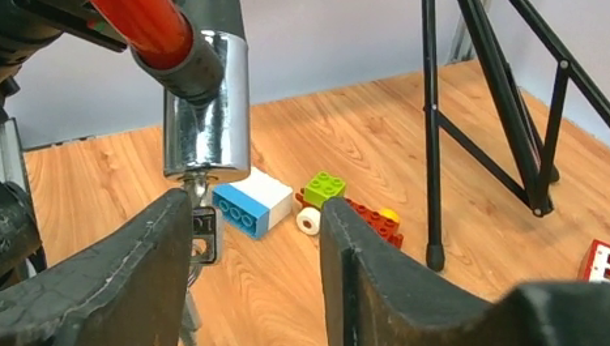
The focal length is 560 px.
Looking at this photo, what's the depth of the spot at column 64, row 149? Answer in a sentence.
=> Its depth is about 65.0 cm.
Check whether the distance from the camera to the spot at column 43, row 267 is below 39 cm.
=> No.
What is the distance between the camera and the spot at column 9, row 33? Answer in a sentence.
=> It's roughly 22.3 cm from the lens.
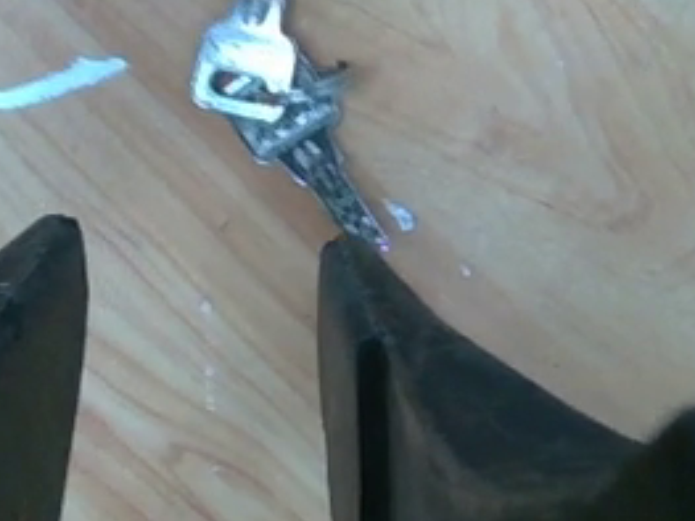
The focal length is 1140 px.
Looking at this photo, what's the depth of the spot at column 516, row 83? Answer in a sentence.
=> Its depth is about 20.7 cm.
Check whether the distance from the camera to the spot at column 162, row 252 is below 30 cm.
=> Yes.
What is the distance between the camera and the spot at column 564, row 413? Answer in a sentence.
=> It's roughly 8.9 cm from the lens.
